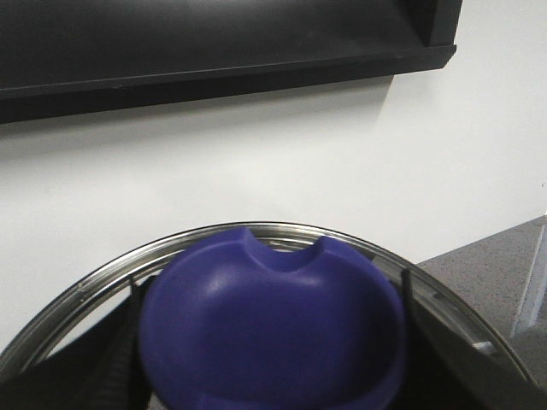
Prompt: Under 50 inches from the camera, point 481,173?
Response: Yes

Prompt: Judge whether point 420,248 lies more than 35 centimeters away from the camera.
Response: Yes

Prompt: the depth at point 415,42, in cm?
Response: Approx. 42 centimeters

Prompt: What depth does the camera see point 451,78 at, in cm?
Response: Approx. 53 centimeters

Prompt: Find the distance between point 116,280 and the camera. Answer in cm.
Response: Approx. 16 centimeters

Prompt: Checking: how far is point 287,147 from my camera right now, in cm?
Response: Approx. 46 centimeters

